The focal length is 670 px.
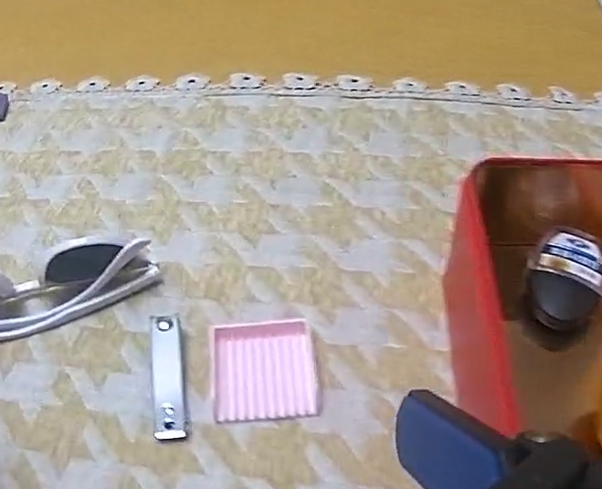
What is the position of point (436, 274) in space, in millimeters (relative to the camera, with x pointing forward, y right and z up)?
(324, 65, -14)

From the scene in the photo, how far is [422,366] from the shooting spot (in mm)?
287

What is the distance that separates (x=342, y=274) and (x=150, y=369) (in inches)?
3.95

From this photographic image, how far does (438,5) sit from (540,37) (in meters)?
0.085

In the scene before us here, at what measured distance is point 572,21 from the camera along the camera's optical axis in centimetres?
50.2

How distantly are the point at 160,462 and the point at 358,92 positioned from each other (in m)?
0.266

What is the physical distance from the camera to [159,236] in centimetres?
34.3

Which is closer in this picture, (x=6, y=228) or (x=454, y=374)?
(x=454, y=374)

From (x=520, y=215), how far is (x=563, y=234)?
0.024 meters

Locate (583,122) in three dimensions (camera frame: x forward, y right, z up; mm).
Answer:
(408, 184, 76)

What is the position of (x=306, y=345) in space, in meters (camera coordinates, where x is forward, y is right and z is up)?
(0.290, 0.003, -0.043)

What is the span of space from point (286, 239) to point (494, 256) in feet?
0.339

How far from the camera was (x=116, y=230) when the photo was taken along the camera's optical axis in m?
0.346

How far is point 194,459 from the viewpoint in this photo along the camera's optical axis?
0.840 ft

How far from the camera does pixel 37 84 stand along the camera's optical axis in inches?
17.67

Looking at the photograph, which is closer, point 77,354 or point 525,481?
point 525,481

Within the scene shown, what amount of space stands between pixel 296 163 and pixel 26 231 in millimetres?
154

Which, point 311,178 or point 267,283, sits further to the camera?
point 311,178

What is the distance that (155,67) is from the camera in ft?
1.496

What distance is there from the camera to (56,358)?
0.289 m

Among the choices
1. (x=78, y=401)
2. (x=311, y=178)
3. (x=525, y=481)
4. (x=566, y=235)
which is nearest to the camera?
(x=525, y=481)

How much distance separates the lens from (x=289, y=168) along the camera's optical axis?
0.378 metres

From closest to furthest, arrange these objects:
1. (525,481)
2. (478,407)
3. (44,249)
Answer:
(525,481) → (478,407) → (44,249)
